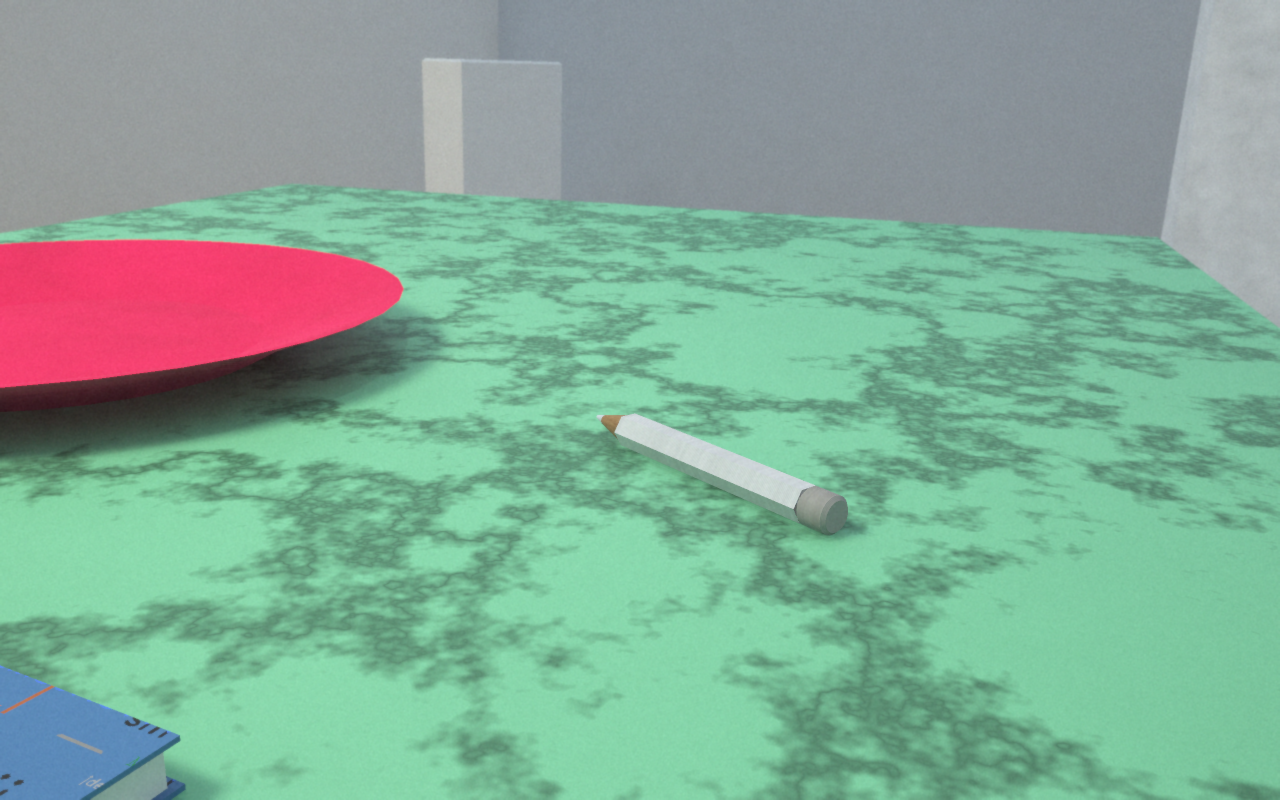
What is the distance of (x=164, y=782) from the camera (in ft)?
0.540

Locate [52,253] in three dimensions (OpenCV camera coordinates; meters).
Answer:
(-0.266, -0.066, 0.495)

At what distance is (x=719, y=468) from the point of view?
287mm

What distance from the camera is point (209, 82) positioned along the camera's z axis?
110.59 inches

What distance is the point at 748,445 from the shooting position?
12.85 inches

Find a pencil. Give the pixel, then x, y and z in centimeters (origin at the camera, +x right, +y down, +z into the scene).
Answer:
(731, 472), at (2.4, 1.9, 28.4)

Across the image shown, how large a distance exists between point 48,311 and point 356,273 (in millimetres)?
124

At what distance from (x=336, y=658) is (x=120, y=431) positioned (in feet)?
0.515

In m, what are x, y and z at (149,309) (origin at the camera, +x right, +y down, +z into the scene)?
(-0.205, -0.038, 0.456)

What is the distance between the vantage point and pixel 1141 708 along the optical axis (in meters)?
0.196

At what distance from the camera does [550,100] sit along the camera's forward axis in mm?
1986

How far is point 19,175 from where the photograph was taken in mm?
2487

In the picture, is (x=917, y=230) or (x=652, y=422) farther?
(x=917, y=230)

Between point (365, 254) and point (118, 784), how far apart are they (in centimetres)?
49.1

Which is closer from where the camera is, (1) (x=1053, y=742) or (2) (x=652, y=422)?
(1) (x=1053, y=742)

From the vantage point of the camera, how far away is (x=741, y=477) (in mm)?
281

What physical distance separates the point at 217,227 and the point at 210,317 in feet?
0.926
